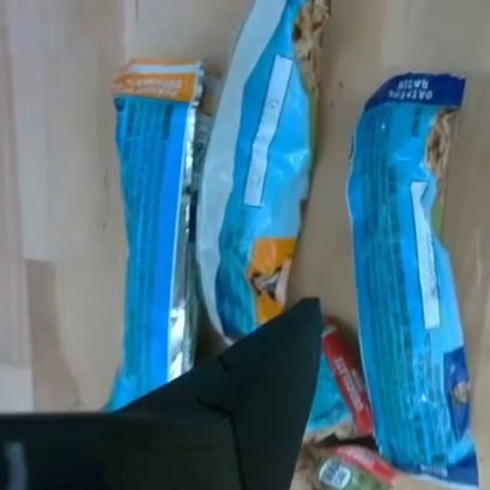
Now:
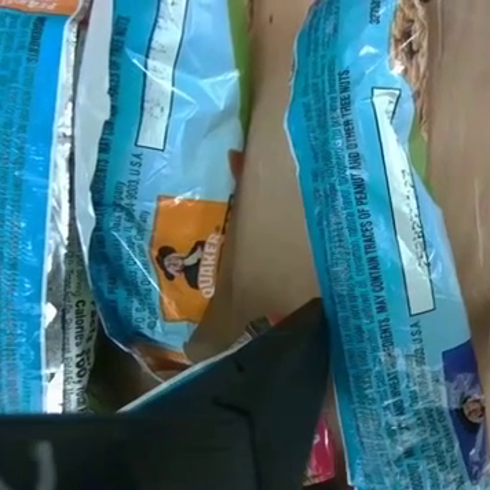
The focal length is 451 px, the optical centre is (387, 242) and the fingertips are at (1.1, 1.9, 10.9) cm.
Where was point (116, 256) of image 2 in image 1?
[226, 281]
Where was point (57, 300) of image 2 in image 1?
[179, 308]
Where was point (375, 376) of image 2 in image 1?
[398, 366]
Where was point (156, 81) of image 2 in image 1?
[257, 159]
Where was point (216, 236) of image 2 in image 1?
[288, 261]
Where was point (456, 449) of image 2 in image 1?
[447, 417]
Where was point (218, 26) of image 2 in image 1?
[301, 118]
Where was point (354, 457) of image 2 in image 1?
[378, 419]
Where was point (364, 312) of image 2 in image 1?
[394, 325]
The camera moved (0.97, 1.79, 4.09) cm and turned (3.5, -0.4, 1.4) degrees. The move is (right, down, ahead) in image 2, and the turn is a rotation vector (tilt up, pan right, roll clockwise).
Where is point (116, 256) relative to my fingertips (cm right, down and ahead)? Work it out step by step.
In image 1: (226, 281)
Lens distortion: small
Corrected for the turn = (226, 281) rotated by (-3.5, 0.4, -1.4) degrees = (230, 313)
Parallax in x = 230 - 116 = 114 px
Pixels from centre = 230 - 387 = -157 px
Depth = (focal length * move right - pixels from centre * move ahead) / parallax = (451 * 0.97 - (-157) * 4.09) / 114 = (437.47 - (-642.13)) / 114 = 1079.6 / 114 = 9.5 cm
Right of the camera = (x - centre x) * depth / focal length = (116 - 387) * 9.5 / 451 = -5.7 cm
Down from the camera = (y - centre y) * depth / focal length = (256 - 242) * 9.5 / 451 = 0.3 cm
Offset = (right, down, depth) - fingertips = (-5.7, 0.3, 9.5) - (1.1, 1.9, 10.9) = (-6.8, -1.6, -1.4) cm
Would the fingertips close on that exact spot? no
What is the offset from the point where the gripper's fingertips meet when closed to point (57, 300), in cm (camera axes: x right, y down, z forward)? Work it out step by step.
In image 1: (179, 308)
Lens distortion: small
Corrected for the turn = (179, 308) rotated by (-3.5, 0.4, -1.4) degrees = (183, 341)
Parallax in x = 183 - 57 = 126 px
Pixels from centre = 183 - 387 = -204 px
Depth = (focal length * move right - pixels from centre * move ahead) / parallax = (451 * 0.97 - (-204) * 4.09) / 126 = (437.47 - (-834.36)) / 126 = 1271.83 / 126 = 10.1 cm
Right of the camera = (x - centre x) * depth / focal length = (57 - 387) * 10.1 / 451 = -7.4 cm
Down from the camera = (y - centre y) * depth / focal length = (300 - 242) * 10.1 / 451 = 1.3 cm
Offset = (right, down, depth) - fingertips = (-7.4, 1.3, 10.1) - (1.1, 1.9, 10.9) = (-8.5, -0.6, -0.8) cm
Would the fingertips close on that exact spot? no
